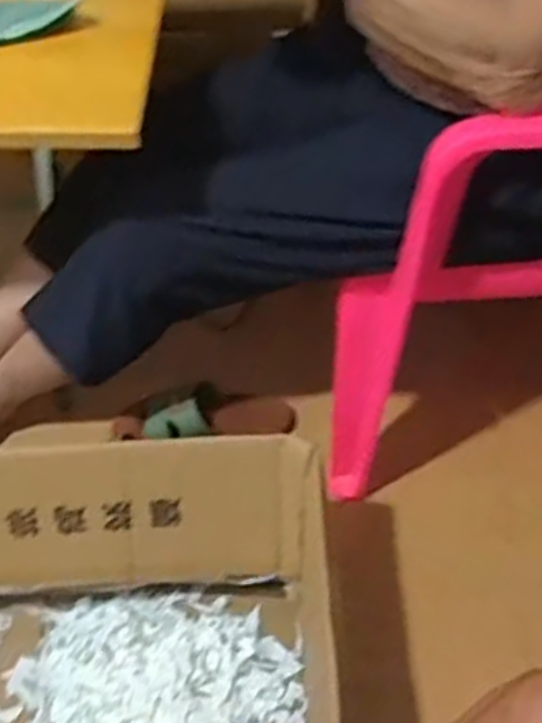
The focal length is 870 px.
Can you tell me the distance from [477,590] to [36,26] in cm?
73.7

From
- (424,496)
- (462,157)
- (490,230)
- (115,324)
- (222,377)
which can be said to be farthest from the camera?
(222,377)

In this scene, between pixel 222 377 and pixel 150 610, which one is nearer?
pixel 150 610

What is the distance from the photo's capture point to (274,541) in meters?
0.878

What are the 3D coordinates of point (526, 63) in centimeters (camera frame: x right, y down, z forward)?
(18.9, -21.9, 69.7)

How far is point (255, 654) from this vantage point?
899mm

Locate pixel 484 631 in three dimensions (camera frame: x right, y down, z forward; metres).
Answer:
(0.240, 0.304, 0.967)

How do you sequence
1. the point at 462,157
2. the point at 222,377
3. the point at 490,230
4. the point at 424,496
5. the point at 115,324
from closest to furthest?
the point at 462,157, the point at 490,230, the point at 115,324, the point at 424,496, the point at 222,377

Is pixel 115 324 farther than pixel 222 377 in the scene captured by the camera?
No

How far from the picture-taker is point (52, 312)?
920 millimetres

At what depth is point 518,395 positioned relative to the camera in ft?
3.596

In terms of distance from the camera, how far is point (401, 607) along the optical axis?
971 mm

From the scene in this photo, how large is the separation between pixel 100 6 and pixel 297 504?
541mm

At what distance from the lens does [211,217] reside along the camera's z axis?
33.18 inches

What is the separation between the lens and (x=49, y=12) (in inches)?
31.89

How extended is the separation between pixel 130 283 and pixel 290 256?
16.7 cm

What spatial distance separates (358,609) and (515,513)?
229 mm

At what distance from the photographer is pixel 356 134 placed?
836mm

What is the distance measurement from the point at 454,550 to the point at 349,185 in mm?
448

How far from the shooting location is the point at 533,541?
1.022 m

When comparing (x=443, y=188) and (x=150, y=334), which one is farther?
(x=150, y=334)

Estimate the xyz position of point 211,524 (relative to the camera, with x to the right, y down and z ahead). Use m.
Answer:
(-0.060, 0.167, 0.876)

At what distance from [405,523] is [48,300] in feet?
1.573
